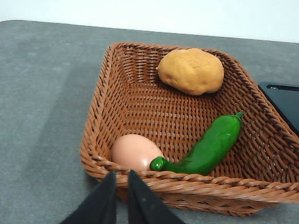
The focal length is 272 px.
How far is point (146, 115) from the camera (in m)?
0.357
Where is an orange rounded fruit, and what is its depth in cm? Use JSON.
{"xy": [191, 71], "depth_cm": 37.4}
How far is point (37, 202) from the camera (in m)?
0.245
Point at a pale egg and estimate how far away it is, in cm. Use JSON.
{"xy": [136, 151], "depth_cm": 24.1}
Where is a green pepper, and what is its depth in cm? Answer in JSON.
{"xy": [207, 145], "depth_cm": 27.5}
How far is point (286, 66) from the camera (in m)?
0.580
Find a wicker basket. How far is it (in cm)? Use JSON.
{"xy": [106, 107], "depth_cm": 28.9}
